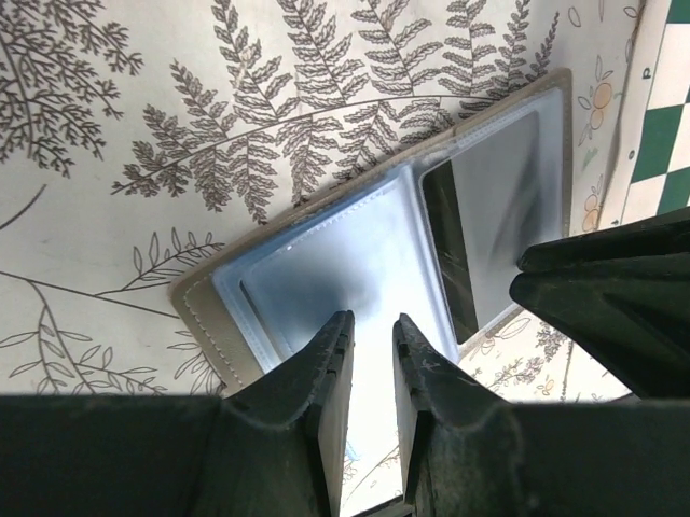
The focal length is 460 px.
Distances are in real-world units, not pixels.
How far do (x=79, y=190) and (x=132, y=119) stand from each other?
0.066 feet

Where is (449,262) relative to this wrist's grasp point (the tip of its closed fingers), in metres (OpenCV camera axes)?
(0.033, -0.019, 0.032)

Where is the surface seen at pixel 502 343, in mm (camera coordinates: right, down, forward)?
(78, 42, 222)

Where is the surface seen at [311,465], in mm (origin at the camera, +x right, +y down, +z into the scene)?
(-5, 30, 67)

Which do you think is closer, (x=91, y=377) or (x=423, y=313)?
(x=91, y=377)

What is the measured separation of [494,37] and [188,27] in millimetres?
100

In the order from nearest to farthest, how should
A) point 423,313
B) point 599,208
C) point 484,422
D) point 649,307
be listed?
point 484,422, point 649,307, point 423,313, point 599,208

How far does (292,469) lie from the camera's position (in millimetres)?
54

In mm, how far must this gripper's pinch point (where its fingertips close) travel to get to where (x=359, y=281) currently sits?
17

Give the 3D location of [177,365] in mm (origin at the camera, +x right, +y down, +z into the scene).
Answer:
(-48, 31, 138)

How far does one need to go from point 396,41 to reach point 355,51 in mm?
14

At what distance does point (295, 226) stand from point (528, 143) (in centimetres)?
10.3

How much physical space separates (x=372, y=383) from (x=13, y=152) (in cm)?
13.5

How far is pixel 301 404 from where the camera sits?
76mm

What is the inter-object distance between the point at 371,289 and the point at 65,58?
0.107 m

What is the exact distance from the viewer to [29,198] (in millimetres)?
106

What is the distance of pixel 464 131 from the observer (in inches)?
6.33

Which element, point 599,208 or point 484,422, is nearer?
point 484,422

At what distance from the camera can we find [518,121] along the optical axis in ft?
0.567

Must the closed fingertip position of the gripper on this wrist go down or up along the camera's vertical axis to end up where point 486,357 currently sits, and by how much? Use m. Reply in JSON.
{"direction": "down", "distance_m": 0.027}

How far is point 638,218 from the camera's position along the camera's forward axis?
24.5 centimetres

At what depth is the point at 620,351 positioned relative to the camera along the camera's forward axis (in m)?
0.161

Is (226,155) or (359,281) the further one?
(359,281)

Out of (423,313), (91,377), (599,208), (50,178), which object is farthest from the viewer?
(599,208)

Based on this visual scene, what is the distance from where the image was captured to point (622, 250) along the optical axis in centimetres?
16.4

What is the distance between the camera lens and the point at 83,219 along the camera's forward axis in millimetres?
112

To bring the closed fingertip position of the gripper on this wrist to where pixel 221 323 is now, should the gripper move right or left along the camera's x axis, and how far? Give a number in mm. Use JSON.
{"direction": "left", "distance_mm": 45}
